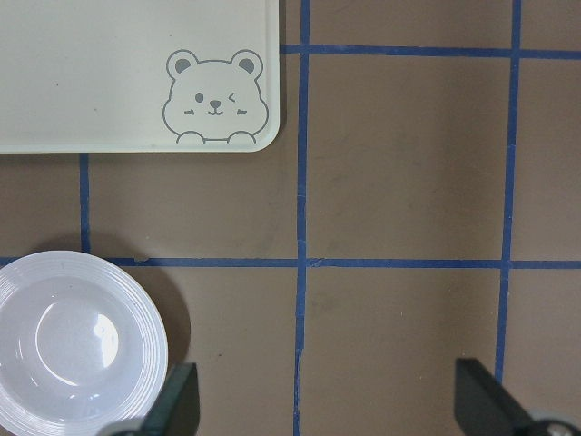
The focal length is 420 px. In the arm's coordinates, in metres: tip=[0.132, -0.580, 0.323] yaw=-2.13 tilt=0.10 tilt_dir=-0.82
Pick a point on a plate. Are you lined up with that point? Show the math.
Plate: at (83, 342)
Spot straight below the gripper: (297, 263)
Gap right in the image ≈ -0.245 m
Gap up in the image ≈ -0.085 m
Image right, in the arm's axes = (cos(yaw), sin(yaw)) = (cos(-2.13), sin(-2.13)) = (-0.531, -0.848)
Image up, in the arm's axes = (-sin(yaw), cos(yaw)) = (0.848, -0.531)
Move = gap right × image right + gap up × image up = -0.245 × (-0.531, -0.848) + (-0.085) × (0.848, -0.531) = (0.058, 0.253) m
Goal = tip + move = (0.132, -0.580) + (0.058, 0.253) = (0.190, -0.327) m
Distance to move = √(0.058² + 0.253²) = 0.260 m
Lined up (within 0.02 m)? 0.260 ≥ 0.02, so no
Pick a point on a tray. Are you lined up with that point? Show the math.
Tray: at (105, 74)
Spot straight below the gripper: (297, 263)
Gap right in the image ≈ -0.206 m
Gap up in the image ≈ 0.213 m
Image right, in the arm's axes = (cos(yaw), sin(yaw)) = (cos(-2.13), sin(-2.13)) = (-0.531, -0.848)
Image up, in the arm's axes = (-sin(yaw), cos(yaw)) = (0.848, -0.531)
Move = gap right × image right + gap up × image up = -0.206 × (-0.531, -0.848) + 0.213 × (0.848, -0.531) = (0.290, 0.062) m
Goal = tip + move = (0.132, -0.580) + (0.290, 0.062) = (0.422, -0.518) m
Distance to move = √(0.290² + 0.062²) = 0.297 m
Lined up (within 0.02 m)? 0.297 ≥ 0.02, so no
